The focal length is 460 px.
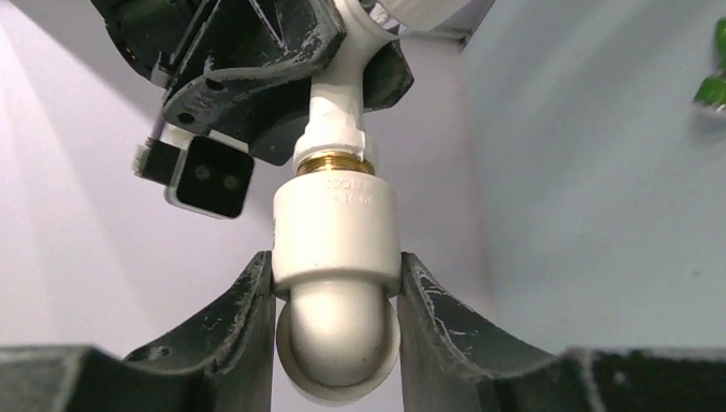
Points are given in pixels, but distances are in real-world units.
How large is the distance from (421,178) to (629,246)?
0.41 m

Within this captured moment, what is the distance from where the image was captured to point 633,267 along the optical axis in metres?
0.52

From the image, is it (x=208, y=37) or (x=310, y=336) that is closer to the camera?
(x=310, y=336)

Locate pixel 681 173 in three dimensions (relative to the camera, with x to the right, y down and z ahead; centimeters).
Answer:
(31.6, -3.2, 46.2)

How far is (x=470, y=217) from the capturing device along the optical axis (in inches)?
33.95

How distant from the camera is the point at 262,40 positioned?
0.600 feet

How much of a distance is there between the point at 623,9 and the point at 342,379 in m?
0.60

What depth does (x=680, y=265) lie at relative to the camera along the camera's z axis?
1.507ft

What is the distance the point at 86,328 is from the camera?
66.9 cm

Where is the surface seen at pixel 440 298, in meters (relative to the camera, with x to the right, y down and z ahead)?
(0.017, 0.021, 0.103)

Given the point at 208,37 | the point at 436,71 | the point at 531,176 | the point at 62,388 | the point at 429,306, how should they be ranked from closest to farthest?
the point at 62,388 → the point at 429,306 → the point at 208,37 → the point at 531,176 → the point at 436,71

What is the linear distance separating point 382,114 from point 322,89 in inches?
30.49

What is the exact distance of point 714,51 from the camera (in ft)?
1.43

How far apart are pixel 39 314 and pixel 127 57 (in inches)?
22.38

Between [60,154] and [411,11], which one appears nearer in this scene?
[411,11]

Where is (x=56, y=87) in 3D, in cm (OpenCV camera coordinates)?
(-54.9, -21.1, 80.5)

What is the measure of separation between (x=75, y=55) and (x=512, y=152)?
2.646 feet

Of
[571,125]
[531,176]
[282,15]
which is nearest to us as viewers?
[282,15]

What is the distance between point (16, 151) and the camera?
0.75 m

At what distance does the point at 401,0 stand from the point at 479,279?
2.420 feet

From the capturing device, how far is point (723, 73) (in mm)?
397

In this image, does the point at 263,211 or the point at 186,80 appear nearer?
the point at 186,80

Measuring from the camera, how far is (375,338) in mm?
116
